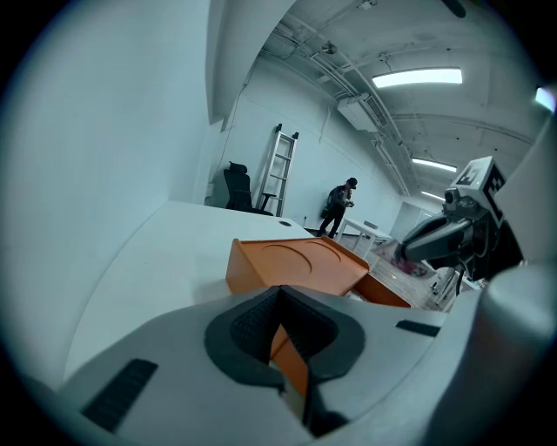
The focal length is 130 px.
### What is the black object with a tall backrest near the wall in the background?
An office chair

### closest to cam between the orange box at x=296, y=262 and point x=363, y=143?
That would be the orange box at x=296, y=262.

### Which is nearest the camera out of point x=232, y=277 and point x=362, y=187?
Going with point x=232, y=277.

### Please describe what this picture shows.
A wide-angle view from a robot's wrist or a hand-held gripper shows dark gripper fingers in front of an orange box on a white table, with a ladder, a chair and a standing person in the background of a white room.

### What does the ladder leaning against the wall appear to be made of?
Metal, possibly aluminium

